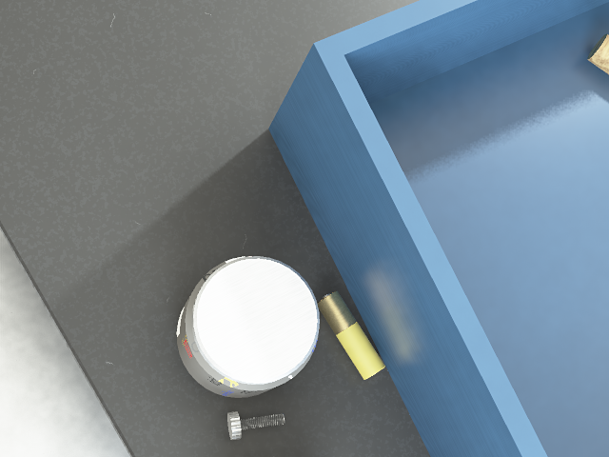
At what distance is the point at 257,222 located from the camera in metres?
0.800

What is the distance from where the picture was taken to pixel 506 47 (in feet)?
2.848

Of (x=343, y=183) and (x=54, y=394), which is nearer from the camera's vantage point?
(x=343, y=183)

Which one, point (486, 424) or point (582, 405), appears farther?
point (582, 405)

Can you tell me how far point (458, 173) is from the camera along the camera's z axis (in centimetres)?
83.6

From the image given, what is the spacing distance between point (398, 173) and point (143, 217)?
222mm

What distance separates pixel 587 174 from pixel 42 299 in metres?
0.429

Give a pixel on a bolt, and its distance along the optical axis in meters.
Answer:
(250, 423), 0.755 meters

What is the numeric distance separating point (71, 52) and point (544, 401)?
0.436m

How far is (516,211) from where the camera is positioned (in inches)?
33.02

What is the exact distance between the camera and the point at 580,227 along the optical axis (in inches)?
33.33

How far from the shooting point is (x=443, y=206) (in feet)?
2.717

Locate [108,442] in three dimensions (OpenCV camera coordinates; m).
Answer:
(-0.295, 0.322, 1.639)

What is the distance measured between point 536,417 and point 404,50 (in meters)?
0.291

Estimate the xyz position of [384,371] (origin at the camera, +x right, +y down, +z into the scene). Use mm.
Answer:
(59, 105, 794)

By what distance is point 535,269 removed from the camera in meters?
0.831

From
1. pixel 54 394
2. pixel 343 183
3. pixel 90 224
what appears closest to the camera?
pixel 343 183

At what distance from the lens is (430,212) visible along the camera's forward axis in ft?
2.707
